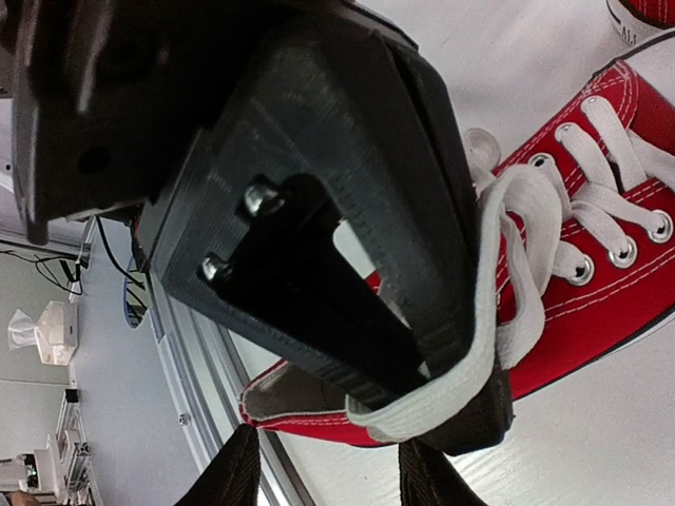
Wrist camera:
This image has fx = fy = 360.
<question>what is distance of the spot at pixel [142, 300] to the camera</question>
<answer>~14.7in</answer>
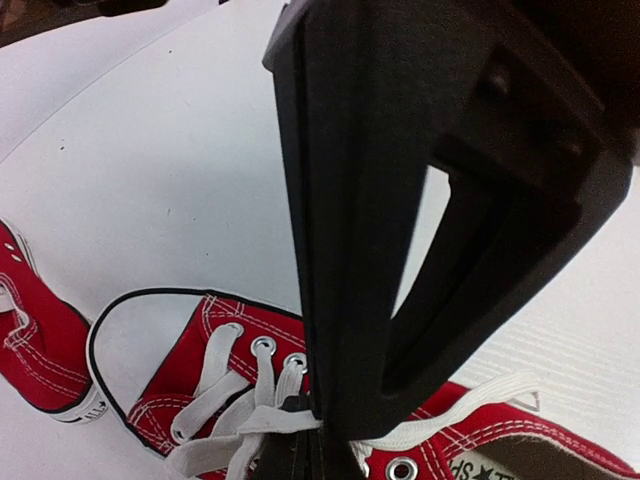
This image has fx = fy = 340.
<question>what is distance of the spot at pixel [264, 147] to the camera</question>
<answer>~10.5in</answer>
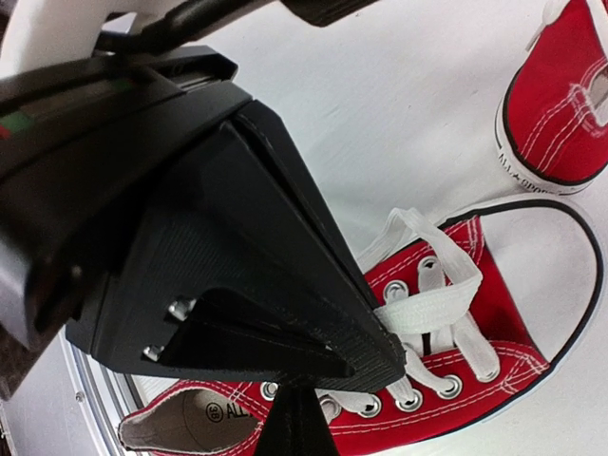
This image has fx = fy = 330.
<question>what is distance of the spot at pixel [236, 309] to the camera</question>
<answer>~3.5in</answer>
